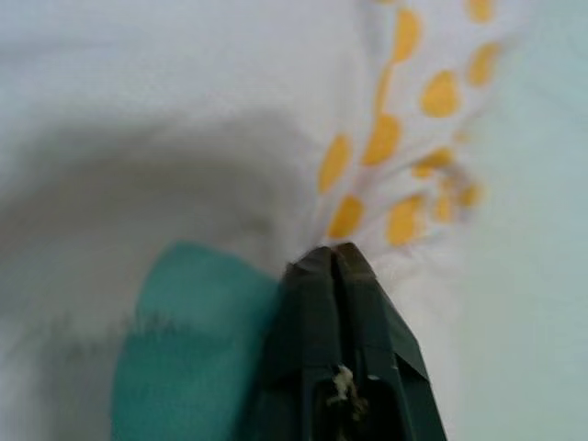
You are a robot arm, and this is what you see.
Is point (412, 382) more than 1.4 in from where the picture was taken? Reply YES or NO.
YES

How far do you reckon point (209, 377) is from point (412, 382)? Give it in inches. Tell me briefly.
Best guess: 1.5 in.

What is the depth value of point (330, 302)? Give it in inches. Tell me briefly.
Depth: 2.9 in.

